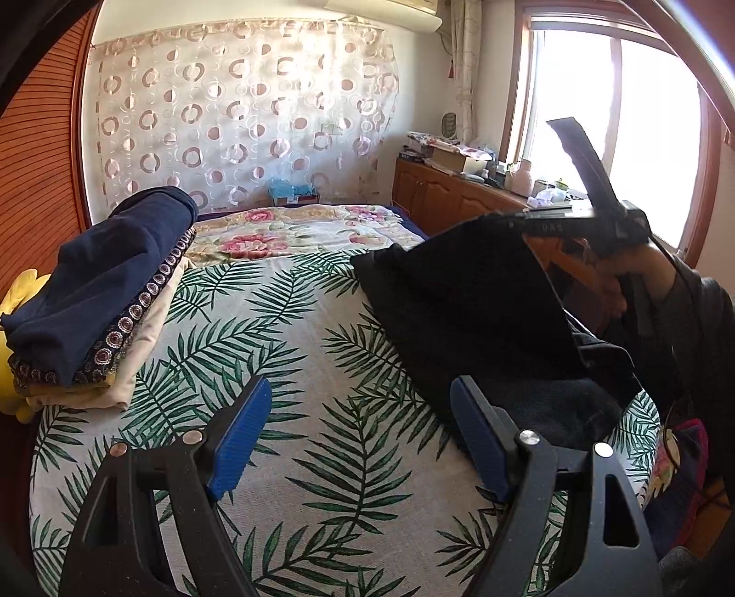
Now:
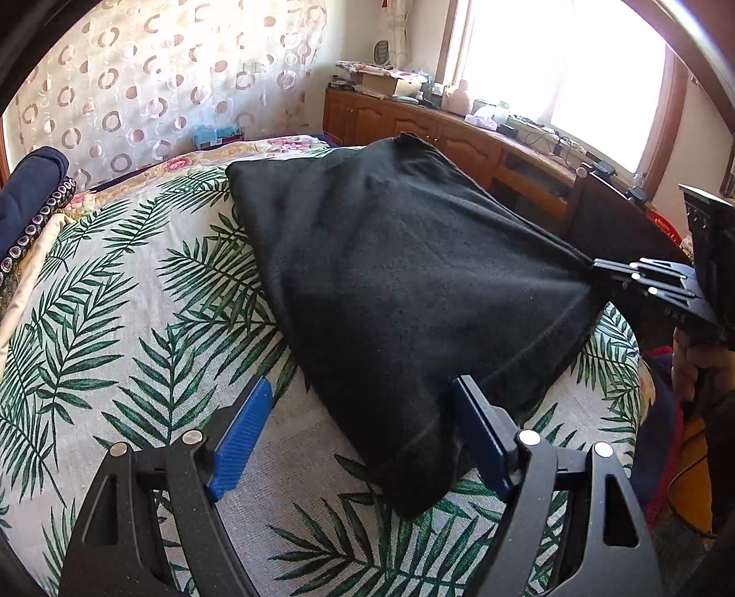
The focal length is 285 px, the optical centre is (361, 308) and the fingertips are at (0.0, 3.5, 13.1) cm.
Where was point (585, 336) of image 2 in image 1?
[619, 416]
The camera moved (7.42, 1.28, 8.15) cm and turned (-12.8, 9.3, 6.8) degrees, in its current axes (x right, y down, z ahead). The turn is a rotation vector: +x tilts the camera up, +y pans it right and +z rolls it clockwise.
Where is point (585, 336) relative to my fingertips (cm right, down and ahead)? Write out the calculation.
In image 1: (619, 416)
Lens distortion: too large to triangulate
Depth: about 16.8 cm
Right of the camera: about 17.3 cm
Down from the camera: about 2.1 cm
From the fingertips = (right, down, depth) - fingertips = (17.3, 2.1, 16.8) - (0.0, 3.5, 13.1) = (17.3, -1.4, 3.7) cm
Is that point where the fingertips would close? no
